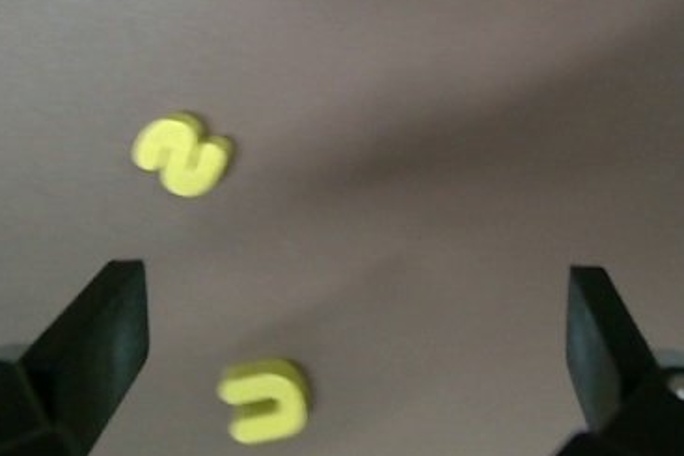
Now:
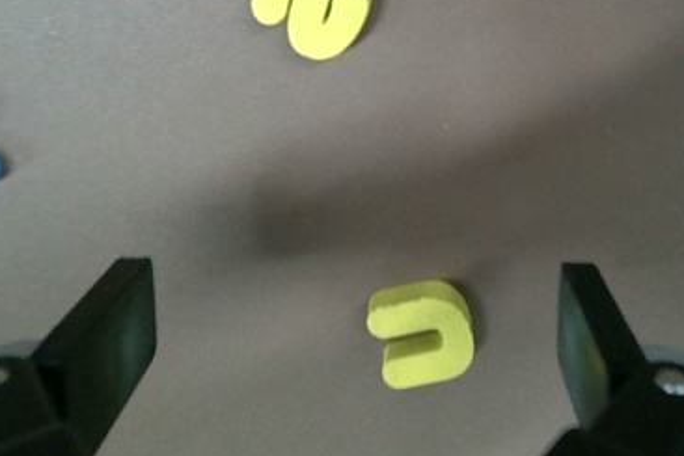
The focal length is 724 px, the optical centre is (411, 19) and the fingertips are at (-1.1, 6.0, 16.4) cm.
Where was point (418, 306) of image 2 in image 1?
[258, 379]
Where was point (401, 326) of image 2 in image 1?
[246, 395]
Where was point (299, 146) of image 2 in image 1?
[171, 257]
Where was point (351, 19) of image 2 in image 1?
[211, 168]
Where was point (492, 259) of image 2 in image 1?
[328, 338]
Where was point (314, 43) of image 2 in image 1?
[183, 184]
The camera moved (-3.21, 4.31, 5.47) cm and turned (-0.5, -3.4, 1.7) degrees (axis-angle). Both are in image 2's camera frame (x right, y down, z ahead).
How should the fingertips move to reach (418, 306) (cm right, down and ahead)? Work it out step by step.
In image 1: (258, 379)
Lens distortion: small
Without the rotation = (258, 379) rotated by (0.5, 3.4, -1.7) degrees = (313, 371)
Parallax in x = 313 - 418 = -105 px
Pixels from centre = 313 - 411 = -98 px
Depth = (focal length · move right - pixels from centre · move ahead) / parallax = (724 · (-3.21) - (-98) · 5.47) / (-105) = (-2324.04 - (-536.06)) / (-105) = -1787.98 / (-105) = 17.0 cm
Right of the camera = (x - centre x) · depth / focal length = (418 - 411) · 17.0 / 724 = 0.2 cm
Down from the camera = (y - centre y) · depth / focal length = (306 - 19) · 17.0 / 724 = 6.7 cm
From the fingertips = (right, down, depth) - fingertips = (0.2, 6.7, 17.0) - (-1.1, 6.0, 16.4) = (1.3, 0.7, 0.6) cm
If I closed now, would that point be between the fingertips? maybe
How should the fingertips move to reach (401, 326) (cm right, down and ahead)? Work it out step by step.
In image 1: (246, 395)
Lens distortion: small
Without the rotation = (246, 395) rotated by (0.5, 3.4, -1.7) degrees = (302, 387)
Parallax in x = 302 - 401 = -99 px
Pixels from centre = 302 - 411 = -109 px
Depth = (focal length · move right - pixels from centre · move ahead) / parallax = (724 · (-3.21) - (-109) · 5.47) / (-99) = (-2324.04 - (-596.23)) / (-99) = -1727.81 / (-99) = 17.5 cm
Right of the camera = (x - centre x) · depth / focal length = (401 - 411) · 17.5 / 724 = -0.2 cm
Down from the camera = (y - centre y) · depth / focal length = (326 - 19) · 17.5 / 724 = 7.4 cm
From the fingertips = (right, down, depth) - fingertips = (-0.2, 7.4, 17.5) - (-1.1, 6.0, 16.4) = (0.9, 1.4, 1.1) cm
If I closed now, would that point be between the fingertips? maybe
